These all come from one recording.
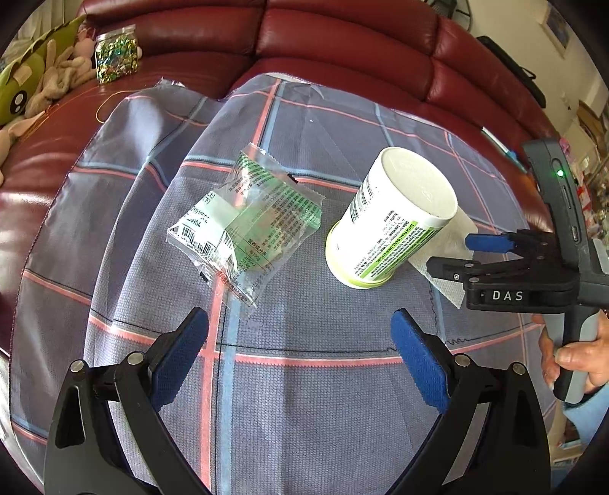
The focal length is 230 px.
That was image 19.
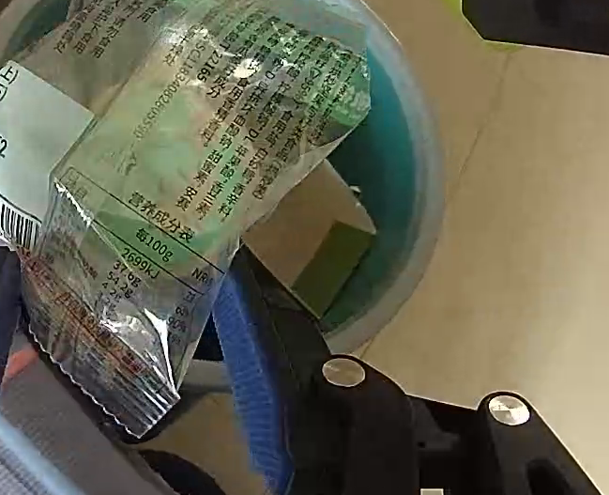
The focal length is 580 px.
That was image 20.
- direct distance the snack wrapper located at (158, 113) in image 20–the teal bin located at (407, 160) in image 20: 226 mm
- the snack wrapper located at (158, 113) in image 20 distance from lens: 100 mm
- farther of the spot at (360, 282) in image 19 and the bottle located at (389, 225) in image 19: The spot at (360, 282) in image 19
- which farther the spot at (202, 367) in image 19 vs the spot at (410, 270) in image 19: The spot at (410, 270) in image 19
